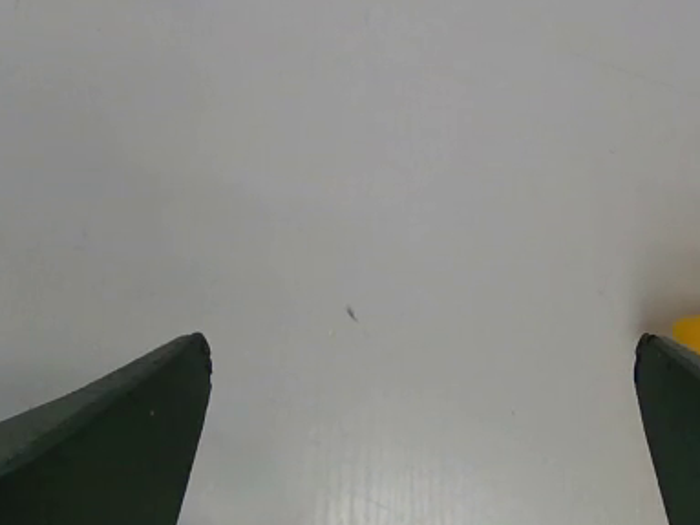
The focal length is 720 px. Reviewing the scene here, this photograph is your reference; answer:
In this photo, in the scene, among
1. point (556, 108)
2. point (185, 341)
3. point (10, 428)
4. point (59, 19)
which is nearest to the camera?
point (10, 428)

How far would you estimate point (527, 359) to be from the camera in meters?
0.339

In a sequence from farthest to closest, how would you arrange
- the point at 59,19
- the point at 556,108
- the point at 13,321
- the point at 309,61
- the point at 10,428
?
1. the point at 556,108
2. the point at 309,61
3. the point at 59,19
4. the point at 13,321
5. the point at 10,428

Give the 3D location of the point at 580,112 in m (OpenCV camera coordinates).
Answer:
(0.126, -0.082, 0.388)

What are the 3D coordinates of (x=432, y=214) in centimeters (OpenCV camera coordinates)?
(3.9, -2.3, 34.6)

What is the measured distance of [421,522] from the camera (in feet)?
1.007

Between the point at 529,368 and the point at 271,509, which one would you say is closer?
the point at 271,509

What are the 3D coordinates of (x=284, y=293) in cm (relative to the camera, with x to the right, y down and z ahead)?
(-2.8, 1.3, 31.7)

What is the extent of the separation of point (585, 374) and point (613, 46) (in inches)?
7.65

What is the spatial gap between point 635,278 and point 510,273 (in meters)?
0.074

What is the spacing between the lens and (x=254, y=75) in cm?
33.9

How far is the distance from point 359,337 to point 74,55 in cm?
16.9

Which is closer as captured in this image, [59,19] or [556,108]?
[59,19]

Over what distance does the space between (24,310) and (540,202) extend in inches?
9.35

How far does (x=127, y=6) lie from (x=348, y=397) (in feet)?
0.645

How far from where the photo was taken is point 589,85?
39.5 cm

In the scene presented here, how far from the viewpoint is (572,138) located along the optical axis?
0.381 m

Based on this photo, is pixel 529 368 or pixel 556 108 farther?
pixel 556 108

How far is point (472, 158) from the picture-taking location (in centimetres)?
36.0

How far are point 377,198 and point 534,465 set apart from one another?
143mm

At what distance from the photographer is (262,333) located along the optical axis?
31.0cm

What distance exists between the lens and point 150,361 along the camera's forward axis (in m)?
0.132

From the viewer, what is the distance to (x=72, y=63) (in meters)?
0.317
